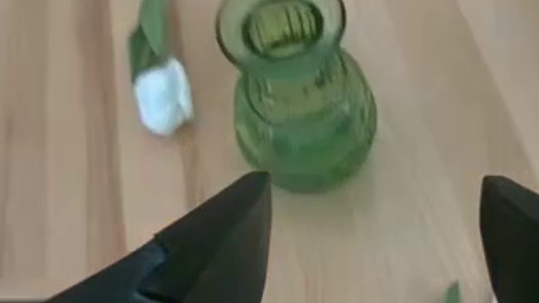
Looking at the picture, what's the actual width of the white tulip at pixel [161, 86] (mm)? Format: JSON
Answer: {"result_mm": 32}
Estimate the real-world distance between the green vase at pixel [305, 119] and the white tulip at pixel [161, 86]. (in mm) Format: JSON
Answer: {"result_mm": 126}
Estimate the distance between the camera and the green vase. (in mm) Format: JSON
Answer: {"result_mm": 243}
Give me the range from the camera to the white tulip at pixel [161, 86]. (in mm) Format: JSON
Answer: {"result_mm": 328}
